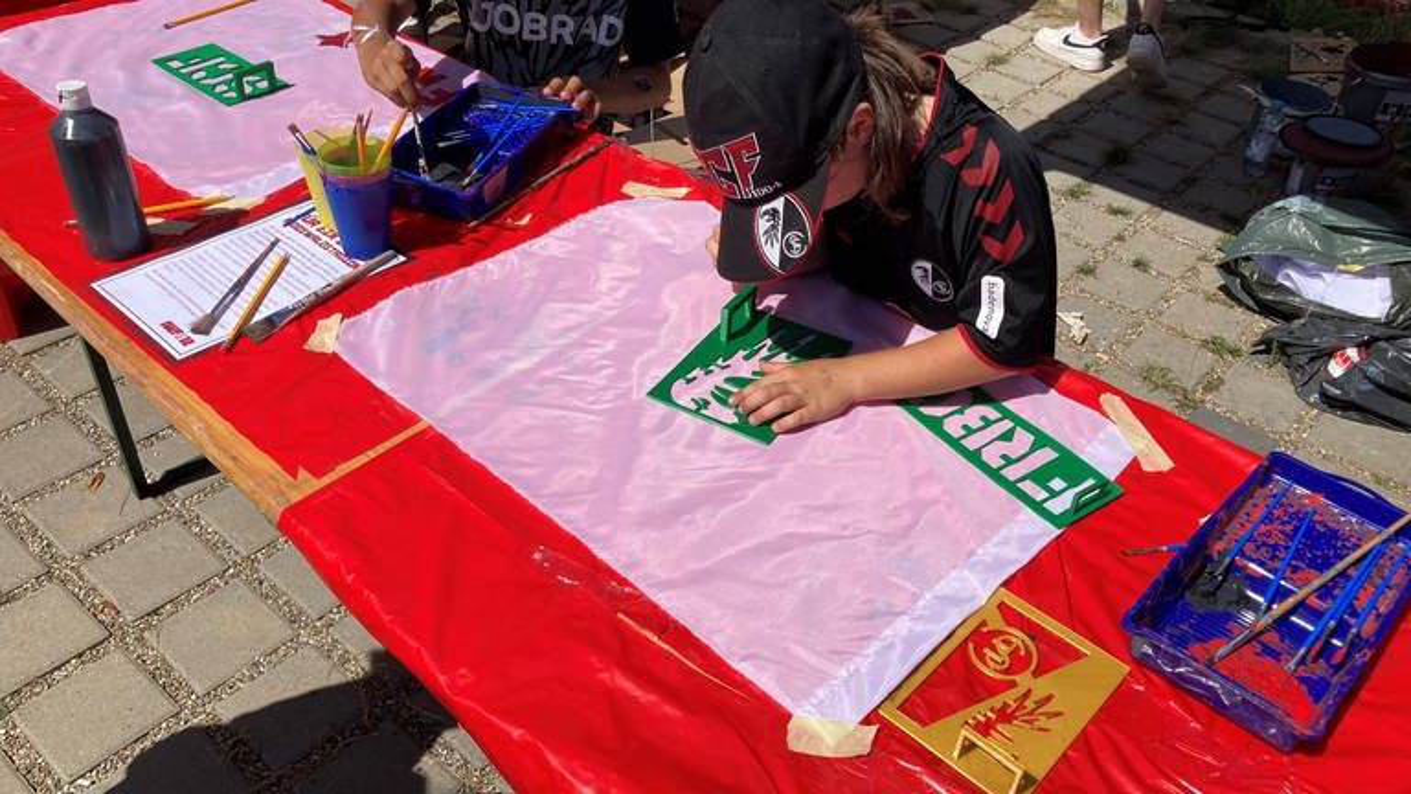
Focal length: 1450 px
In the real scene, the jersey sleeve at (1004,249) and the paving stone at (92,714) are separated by 135 centimeters, point to point.
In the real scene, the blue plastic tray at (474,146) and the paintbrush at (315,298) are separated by 40 centimeters, point to point.
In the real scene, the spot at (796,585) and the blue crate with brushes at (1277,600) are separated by 45 centimeters, point to point.
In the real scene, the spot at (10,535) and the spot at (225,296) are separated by 75 centimeters, point to point.
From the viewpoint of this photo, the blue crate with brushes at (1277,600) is 137 centimeters away.
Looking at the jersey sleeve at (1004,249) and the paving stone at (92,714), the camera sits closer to the jersey sleeve.
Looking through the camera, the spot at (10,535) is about 219 centimeters away.
